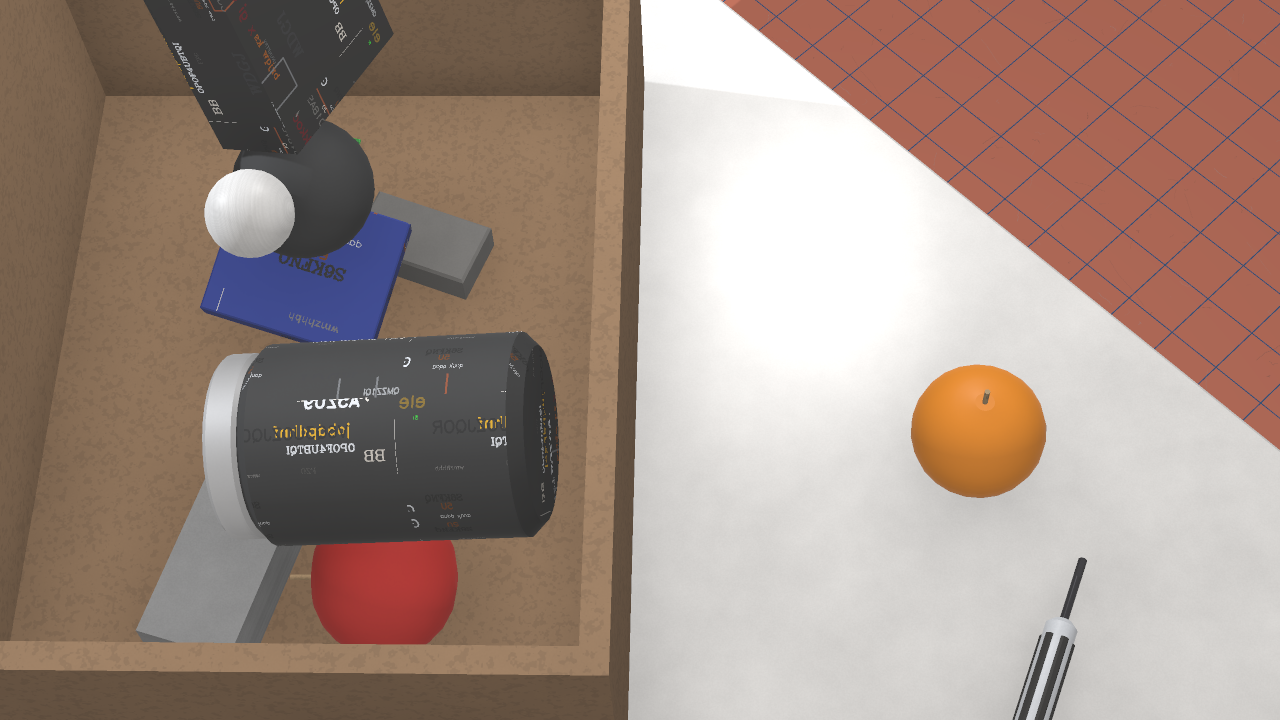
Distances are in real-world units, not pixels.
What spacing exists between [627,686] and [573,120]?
0.321 metres

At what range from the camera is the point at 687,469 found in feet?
3.382

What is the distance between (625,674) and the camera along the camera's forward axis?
94.3 centimetres

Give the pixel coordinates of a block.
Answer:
(438, 246)

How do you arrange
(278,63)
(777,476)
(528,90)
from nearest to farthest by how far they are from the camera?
(278,63)
(777,476)
(528,90)

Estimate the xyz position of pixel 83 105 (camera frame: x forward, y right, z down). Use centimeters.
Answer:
(110.6, -28.8, -13.2)

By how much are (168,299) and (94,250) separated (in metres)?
0.051

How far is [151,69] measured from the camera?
3.690ft

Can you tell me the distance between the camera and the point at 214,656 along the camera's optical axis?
81.0 cm

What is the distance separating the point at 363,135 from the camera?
1129 millimetres

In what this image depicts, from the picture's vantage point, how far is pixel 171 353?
1.068 meters

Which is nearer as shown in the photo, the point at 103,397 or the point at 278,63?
the point at 278,63

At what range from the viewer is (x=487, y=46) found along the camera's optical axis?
43.35 inches

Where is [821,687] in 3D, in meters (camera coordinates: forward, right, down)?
(0.975, 0.083, 0.149)

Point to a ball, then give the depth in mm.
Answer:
(249, 213), 941 mm

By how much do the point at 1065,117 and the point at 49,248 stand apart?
1.096m

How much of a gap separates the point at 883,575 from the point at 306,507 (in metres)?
0.280

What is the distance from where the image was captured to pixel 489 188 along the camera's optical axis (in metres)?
1.110

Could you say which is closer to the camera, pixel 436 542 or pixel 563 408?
pixel 436 542
